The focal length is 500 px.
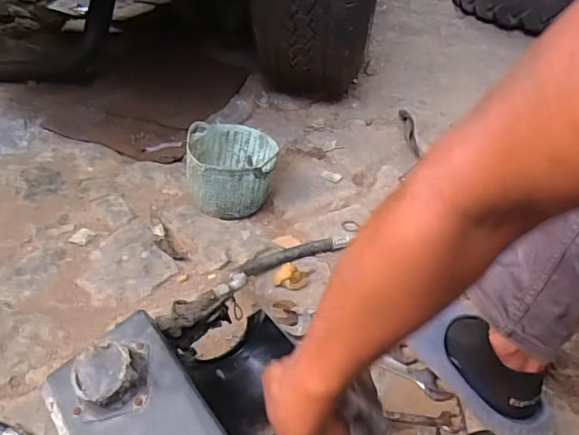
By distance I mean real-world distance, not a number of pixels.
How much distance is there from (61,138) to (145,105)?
239mm

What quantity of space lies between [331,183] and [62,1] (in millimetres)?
1214

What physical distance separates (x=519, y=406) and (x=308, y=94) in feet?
3.039

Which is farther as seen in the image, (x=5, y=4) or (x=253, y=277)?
(x=5, y=4)

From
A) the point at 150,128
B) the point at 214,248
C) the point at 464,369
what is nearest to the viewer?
the point at 464,369

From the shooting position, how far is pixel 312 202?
1054 mm

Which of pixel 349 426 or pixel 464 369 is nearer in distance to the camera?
pixel 349 426

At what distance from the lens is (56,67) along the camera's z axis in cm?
128.6

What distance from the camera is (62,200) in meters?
0.950

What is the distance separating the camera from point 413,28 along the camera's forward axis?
1962 mm

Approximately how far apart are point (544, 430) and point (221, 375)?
41.1cm

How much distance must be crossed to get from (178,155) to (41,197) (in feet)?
0.991

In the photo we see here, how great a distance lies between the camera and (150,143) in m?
1.133

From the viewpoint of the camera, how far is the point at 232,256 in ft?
2.954

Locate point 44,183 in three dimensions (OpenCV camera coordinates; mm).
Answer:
(-492, -68, 975)

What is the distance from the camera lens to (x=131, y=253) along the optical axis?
84.8 centimetres

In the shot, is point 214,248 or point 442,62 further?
point 442,62

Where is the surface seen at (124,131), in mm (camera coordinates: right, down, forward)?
(-385, -201, 1150)

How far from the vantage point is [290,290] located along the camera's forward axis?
85.5cm

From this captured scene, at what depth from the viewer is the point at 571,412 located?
2.429ft

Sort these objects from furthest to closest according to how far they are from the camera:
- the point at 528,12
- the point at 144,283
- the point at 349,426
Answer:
the point at 528,12, the point at 144,283, the point at 349,426

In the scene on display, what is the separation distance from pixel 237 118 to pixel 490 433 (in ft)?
2.850

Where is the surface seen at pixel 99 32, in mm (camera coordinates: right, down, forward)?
(-555, -538, 1428)
